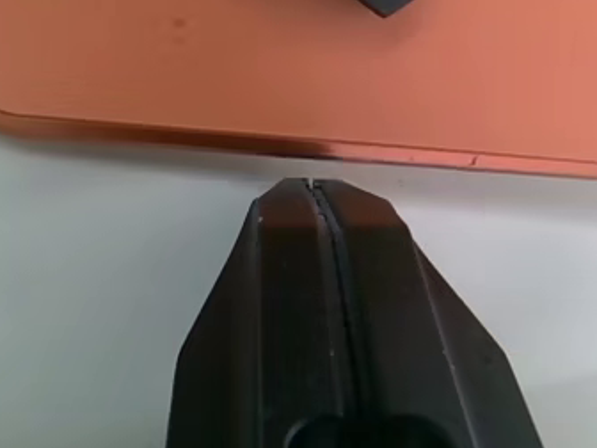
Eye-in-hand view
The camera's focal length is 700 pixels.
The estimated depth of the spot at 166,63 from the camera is 0.09 m.
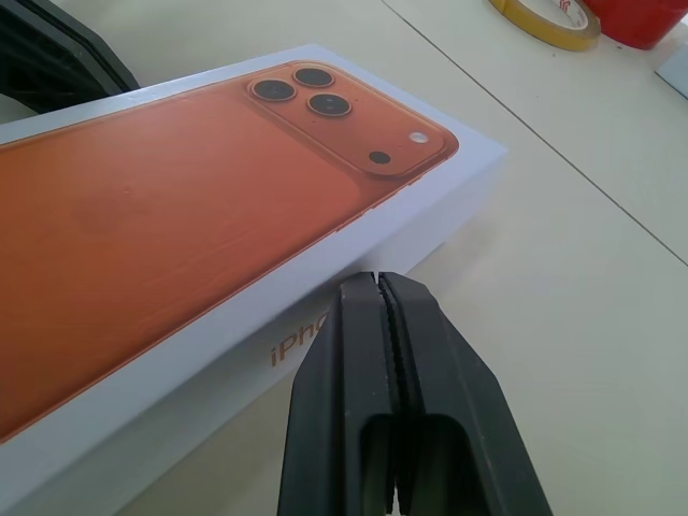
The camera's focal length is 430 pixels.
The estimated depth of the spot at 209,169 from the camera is 0.11 m.
